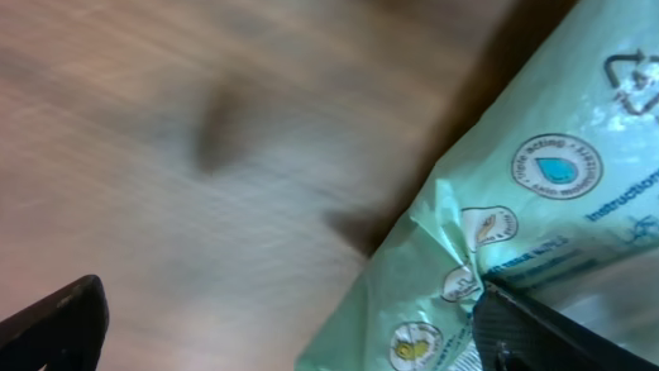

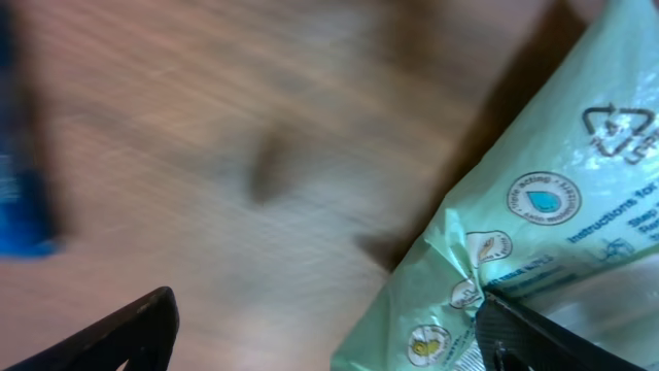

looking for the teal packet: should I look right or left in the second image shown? Right
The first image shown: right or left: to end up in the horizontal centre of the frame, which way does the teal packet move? Left
